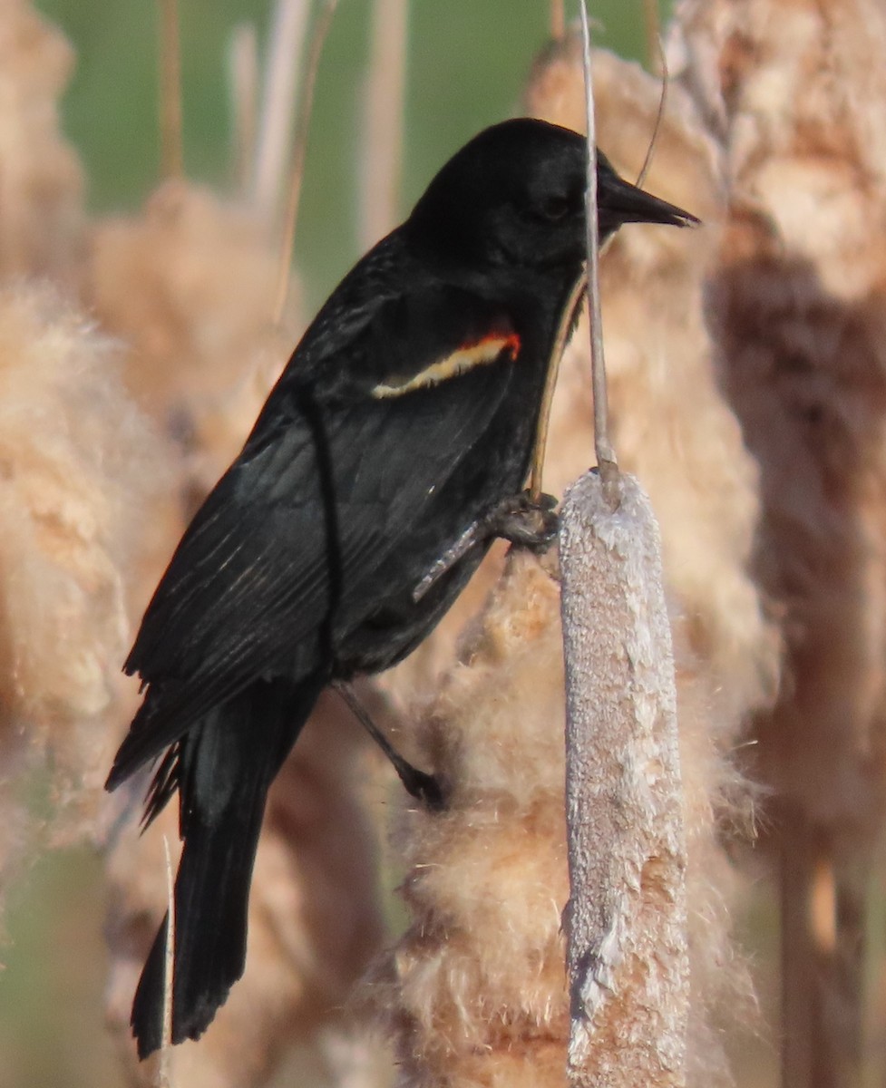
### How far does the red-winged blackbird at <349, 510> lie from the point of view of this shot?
0.484 meters

